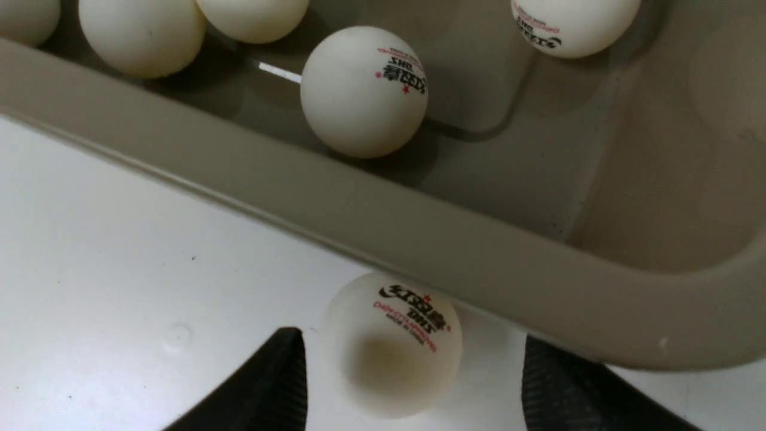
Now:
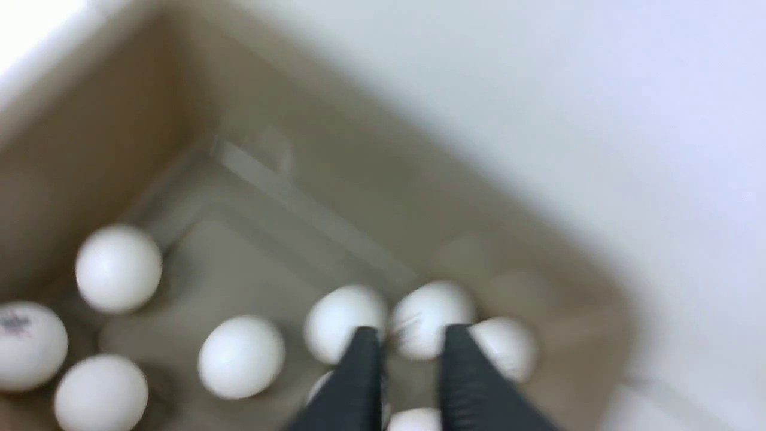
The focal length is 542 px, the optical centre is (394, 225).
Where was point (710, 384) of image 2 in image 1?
out of view
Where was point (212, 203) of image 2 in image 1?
out of view
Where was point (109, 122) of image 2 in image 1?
out of view
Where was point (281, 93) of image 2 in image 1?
out of view
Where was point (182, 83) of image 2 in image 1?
out of view
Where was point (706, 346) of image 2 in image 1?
out of view
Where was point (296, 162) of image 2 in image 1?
out of view
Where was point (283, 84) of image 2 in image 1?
out of view
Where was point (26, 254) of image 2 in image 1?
out of view
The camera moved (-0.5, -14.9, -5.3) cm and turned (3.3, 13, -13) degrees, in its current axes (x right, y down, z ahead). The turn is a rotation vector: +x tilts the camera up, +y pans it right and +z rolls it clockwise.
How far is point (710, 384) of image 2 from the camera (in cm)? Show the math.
Match in image 1: out of view, so can't triangulate
Estimated depth ≈ 31.2 cm
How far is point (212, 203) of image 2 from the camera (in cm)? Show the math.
Match in image 1: out of view, so can't triangulate
Estimated depth ≈ 28.4 cm
